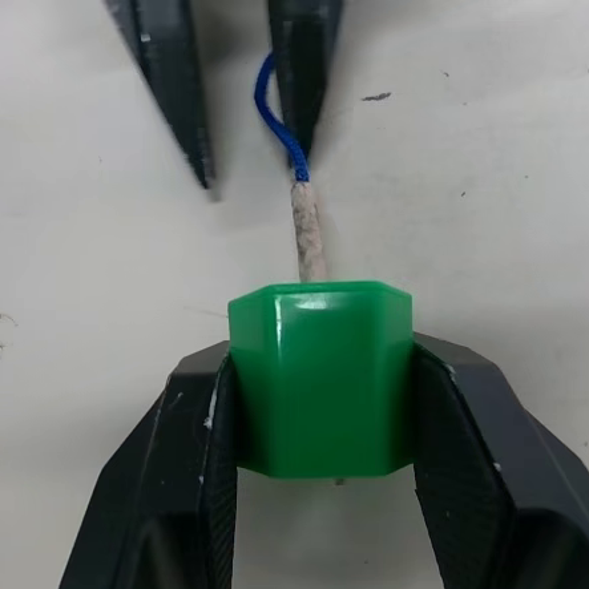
teleop here, will the green block @ (319, 351) fit between the pads at 12 mm open? Reply YES or NO.

NO

